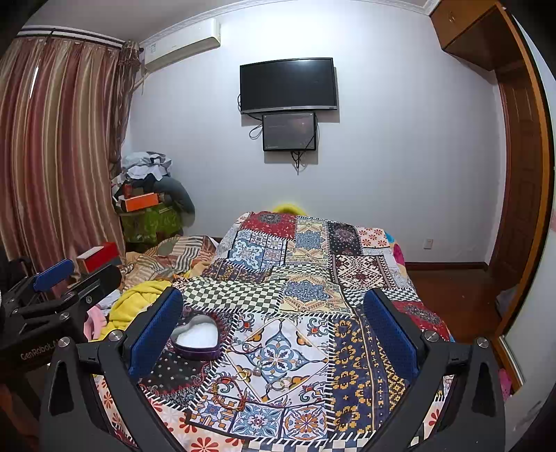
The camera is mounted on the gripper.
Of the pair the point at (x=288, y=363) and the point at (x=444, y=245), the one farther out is the point at (x=444, y=245).
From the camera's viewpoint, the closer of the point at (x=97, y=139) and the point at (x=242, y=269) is the point at (x=242, y=269).
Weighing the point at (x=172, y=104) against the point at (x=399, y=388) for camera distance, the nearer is the point at (x=399, y=388).
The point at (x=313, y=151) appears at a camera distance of 4.8 ft.
